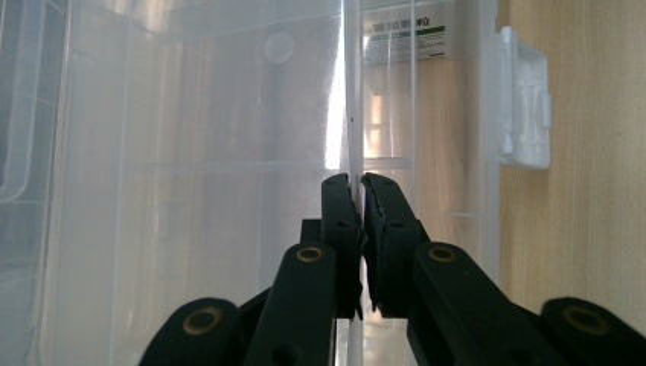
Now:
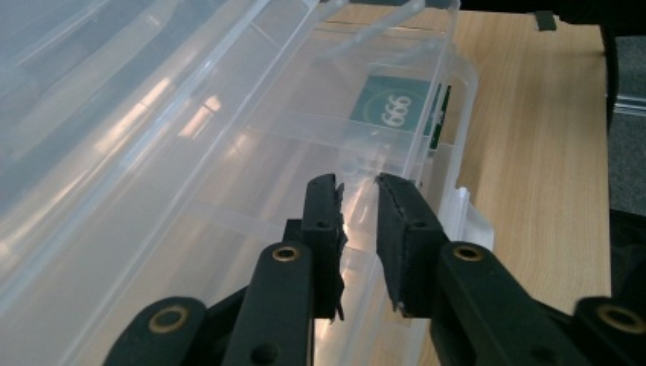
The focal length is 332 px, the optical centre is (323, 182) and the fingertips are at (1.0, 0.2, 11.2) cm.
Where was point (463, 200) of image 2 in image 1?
[510, 44]
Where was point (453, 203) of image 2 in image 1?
[498, 54]
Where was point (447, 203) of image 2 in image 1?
[489, 57]
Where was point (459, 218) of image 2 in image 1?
[509, 69]
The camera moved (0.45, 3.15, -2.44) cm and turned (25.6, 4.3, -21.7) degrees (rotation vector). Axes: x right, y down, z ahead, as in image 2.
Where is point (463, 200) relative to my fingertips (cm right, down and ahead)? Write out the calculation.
Match in image 1: (510, 44)
Lens distortion: small
Corrected for the turn = (510, 44) rotated by (-25.6, -4.3, 21.7) degrees = (481, 266)
Parallax in y = 266 - 200 = 66 px
Pixels from centre = 266 - 182 = 84 px
Depth = (focal length * move down - pixels from centre * move ahead) / parallax = (332 * 3.15 - 84 * (-2.44)) / 66 = (1045.8 - (-204.96)) / 66 = 1250.76 / 66 = 19.0 cm
Right of the camera = (x - centre x) * depth / focal length = (463 - 323) * 19.0 / 332 = 8.0 cm
Down from the camera = (y - centre y) * depth / focal length = (200 - 182) * 19.0 / 332 = 1.0 cm
Offset = (right, down, depth) - fingertips = (8.0, 1.0, 19.0) - (1.0, 0.2, 11.2) = (7.0, 0.8, 7.8) cm
Between the fingers? no
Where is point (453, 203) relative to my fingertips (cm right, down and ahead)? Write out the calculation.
Match in image 1: (498, 54)
Lens distortion: small
Corrected for the turn = (498, 54) rotated by (-25.6, -4.3, 21.7) degrees = (469, 270)
Parallax in y = 270 - 203 = 67 px
Pixels from centre = 270 - 182 = 88 px
Depth = (focal length * move down - pixels from centre * move ahead) / parallax = (332 * 3.15 - 88 * (-2.44)) / 67 = (1045.8 - (-214.72)) / 67 = 1260.52 / 67 = 18.8 cm
Right of the camera = (x - centre x) * depth / focal length = (453 - 323) * 18.8 / 332 = 7.4 cm
Down from the camera = (y - centre y) * depth / focal length = (203 - 182) * 18.8 / 332 = 1.2 cm
Offset = (right, down, depth) - fingertips = (7.4, 1.2, 18.8) - (1.0, 0.2, 11.2) = (6.4, 1.0, 7.6) cm
Between the fingers? no
